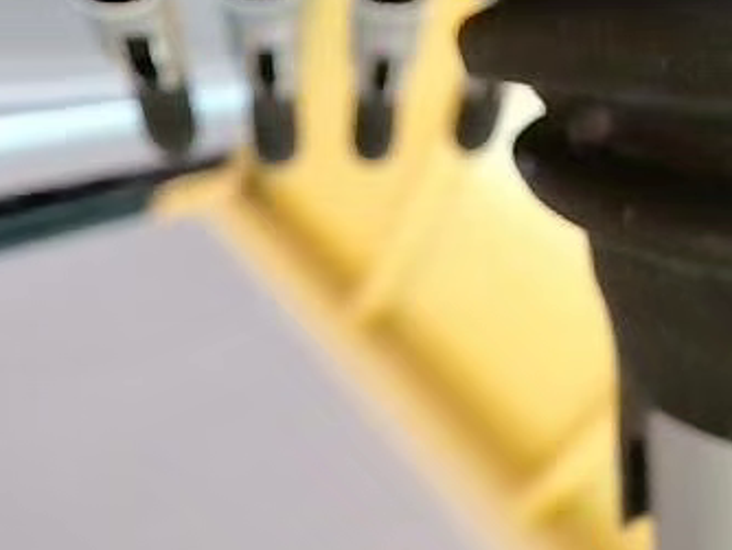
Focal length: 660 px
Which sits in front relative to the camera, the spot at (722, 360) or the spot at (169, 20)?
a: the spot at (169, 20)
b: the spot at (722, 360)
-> b
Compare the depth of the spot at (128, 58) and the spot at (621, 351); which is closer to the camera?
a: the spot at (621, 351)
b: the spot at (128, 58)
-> a
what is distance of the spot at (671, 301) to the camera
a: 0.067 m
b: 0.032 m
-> a
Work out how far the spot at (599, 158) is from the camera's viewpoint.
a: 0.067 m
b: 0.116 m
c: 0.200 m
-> a
